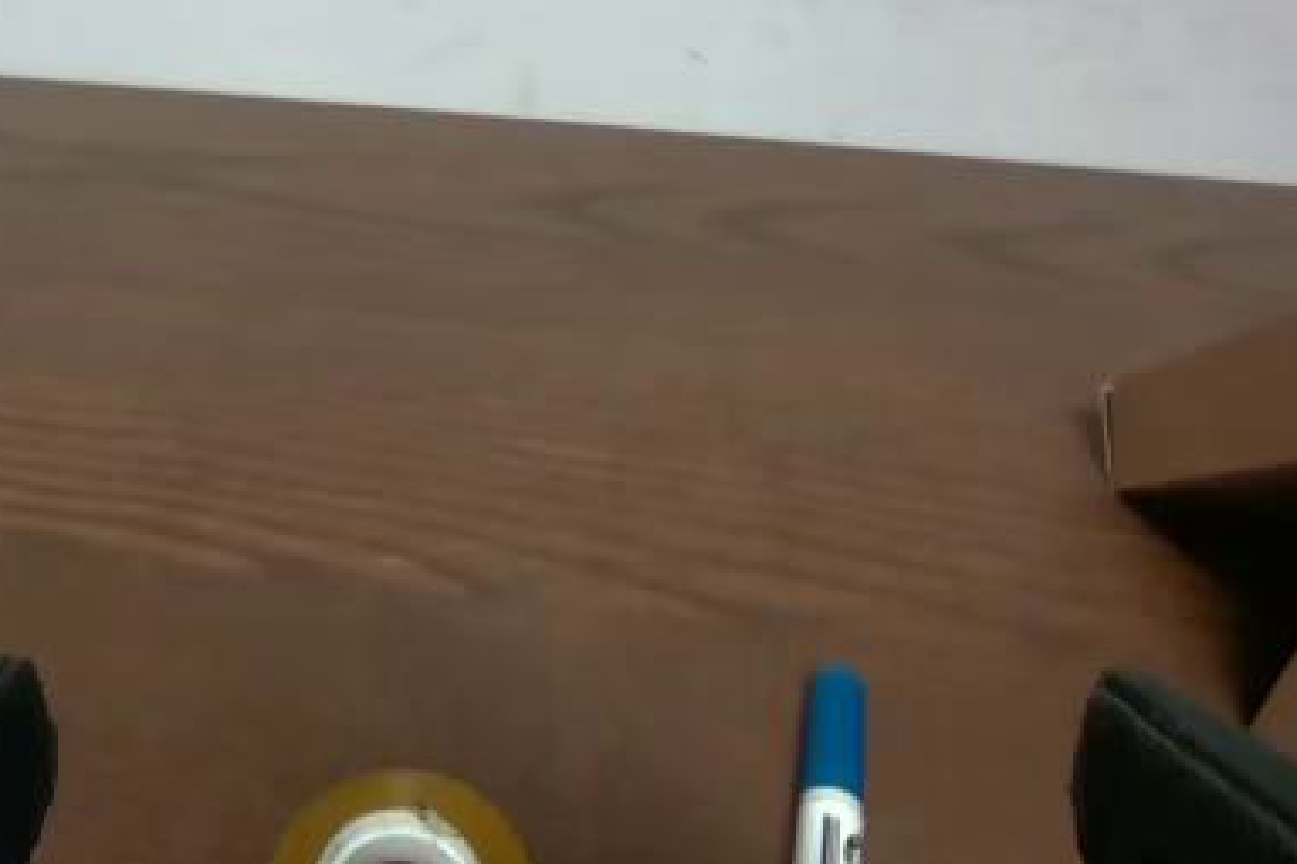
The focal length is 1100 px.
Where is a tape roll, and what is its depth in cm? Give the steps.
Pixel: (391, 818)
Edges: (275, 855), (526, 855)
Apparent size = 526 - 275 = 251 px
Real size ≈ 5.3 cm
Depth = focal length · real size / apparent size = 1100 · 5.3 / 251 = 23.2 cm
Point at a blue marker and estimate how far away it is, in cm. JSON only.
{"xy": [834, 740], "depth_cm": 26.7}
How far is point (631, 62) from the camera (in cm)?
57.7
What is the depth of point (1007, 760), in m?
0.28
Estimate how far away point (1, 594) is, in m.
0.31
